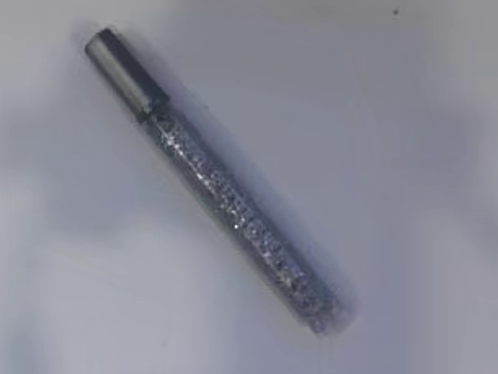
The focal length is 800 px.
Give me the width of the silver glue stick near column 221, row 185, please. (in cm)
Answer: Roughly 1.5 cm.
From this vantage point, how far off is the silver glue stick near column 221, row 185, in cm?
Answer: Roughly 27.2 cm.
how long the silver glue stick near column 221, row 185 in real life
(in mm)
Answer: Roughly 131 mm.
